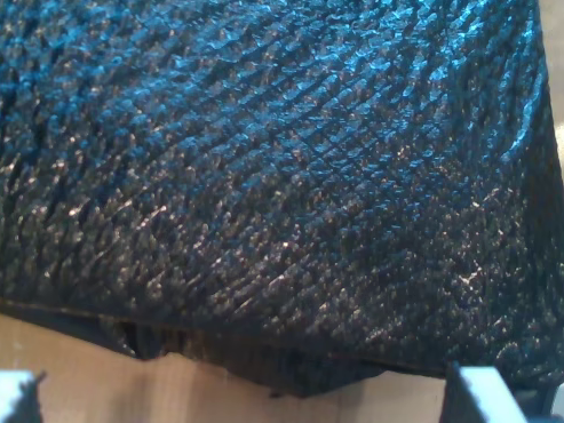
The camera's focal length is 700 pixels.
Q1. Does the surface at (268, 317) fall at a range of less than 39 centimeters from the camera? Format: JSON
A1. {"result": true}

Q2. What distance is the surface at (406, 337) from the camera at, in centimeters? Format: JSON
A2. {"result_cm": 23.6}

Q3. For this photo, is the surface at (561, 109) or the surface at (224, 404) closer to the camera? Format: JSON
A3. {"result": "surface at (224, 404)"}

Q4. Which is nearer in depth, the surface at (228, 82) or the surface at (213, 391)? Format: JSON
A4. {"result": "surface at (228, 82)"}

Q5. What is the Euclidean distance between the surface at (228, 82) and the surface at (268, 317), in centimeters? Format: JSON
A5. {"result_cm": 8.9}

Q6. Please tell me the depth of the surface at (208, 279) as seen from the camera. Measure in centimeters. Format: JSON
A6. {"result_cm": 22.6}

Q7. Work out how far the surface at (208, 279) is from the surface at (213, 391). Measure in centimeters. Format: JSON
A7. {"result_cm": 10.2}

